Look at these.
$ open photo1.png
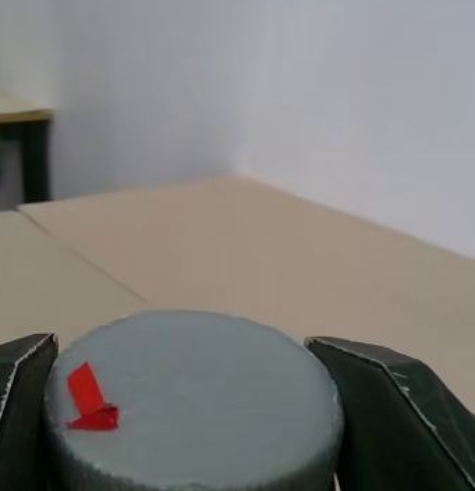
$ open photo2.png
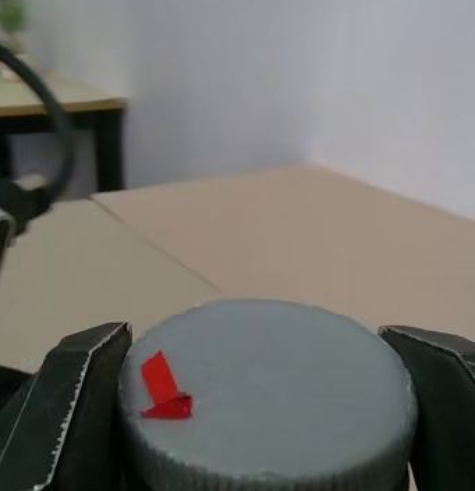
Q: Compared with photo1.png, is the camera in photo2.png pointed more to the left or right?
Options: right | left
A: left
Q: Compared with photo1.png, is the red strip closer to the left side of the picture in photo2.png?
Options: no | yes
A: no
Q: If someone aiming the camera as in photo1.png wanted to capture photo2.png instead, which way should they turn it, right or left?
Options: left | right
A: left
